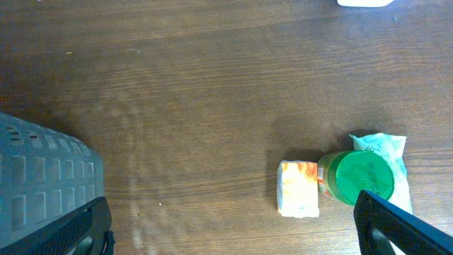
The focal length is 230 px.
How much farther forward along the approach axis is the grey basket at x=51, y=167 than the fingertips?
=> 12.6 centimetres
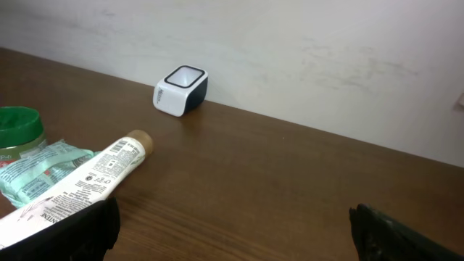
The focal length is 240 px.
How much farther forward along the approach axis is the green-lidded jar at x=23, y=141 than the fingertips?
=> 17.4 centimetres
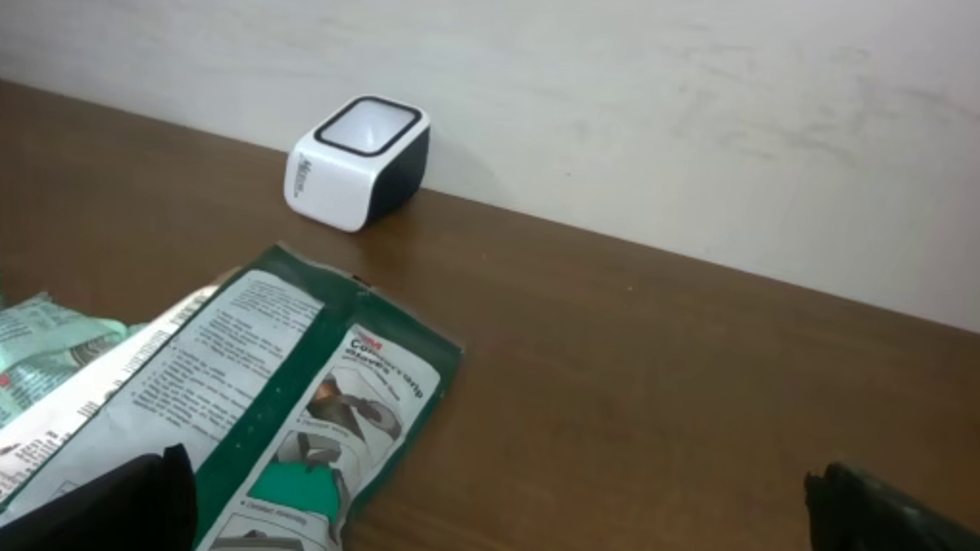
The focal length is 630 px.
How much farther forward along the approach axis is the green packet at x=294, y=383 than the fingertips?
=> 18.6 centimetres
